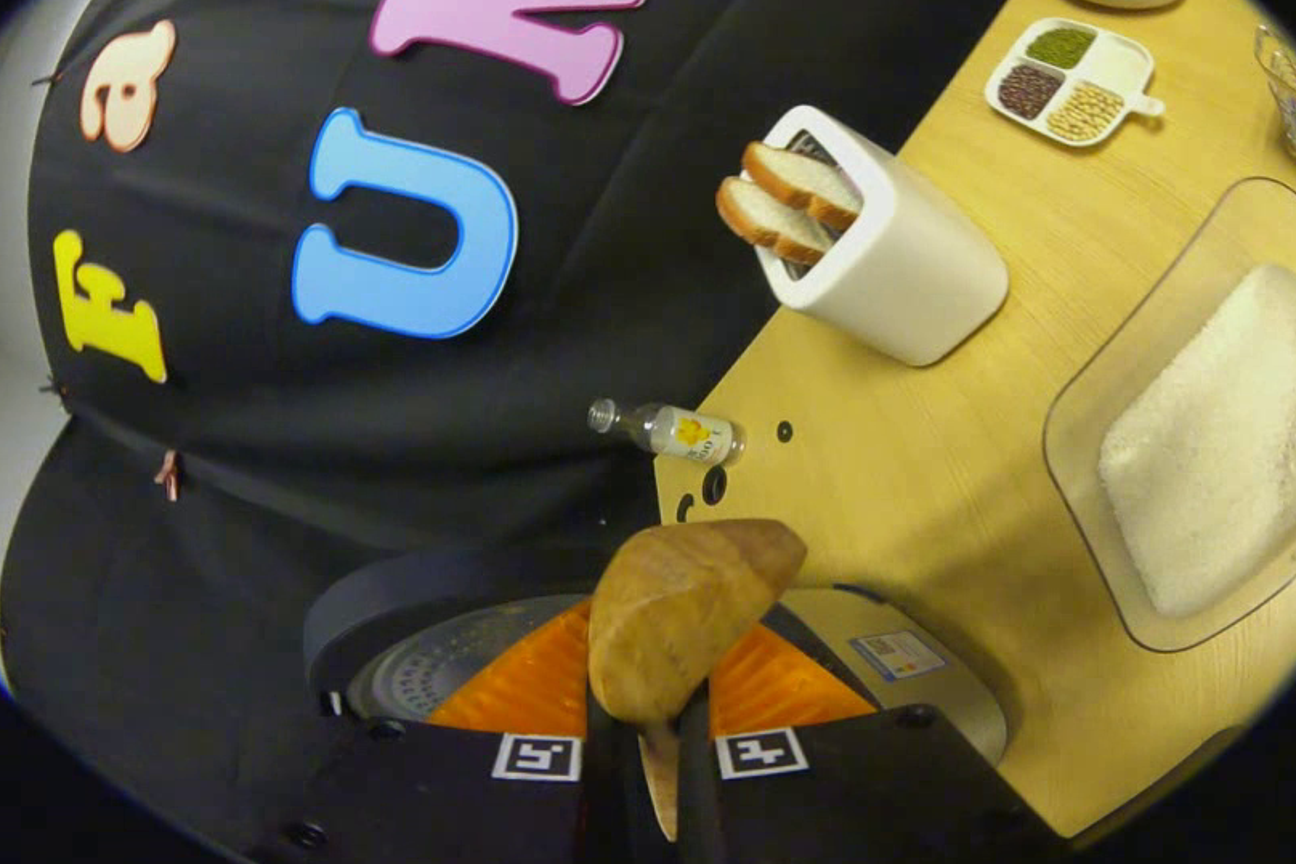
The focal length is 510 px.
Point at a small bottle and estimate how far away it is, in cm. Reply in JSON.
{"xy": [676, 432], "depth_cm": 58.7}
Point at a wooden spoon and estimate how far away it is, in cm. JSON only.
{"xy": [655, 600], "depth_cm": 8.2}
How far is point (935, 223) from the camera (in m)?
0.277
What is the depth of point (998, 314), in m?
0.335
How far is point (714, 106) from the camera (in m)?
0.512
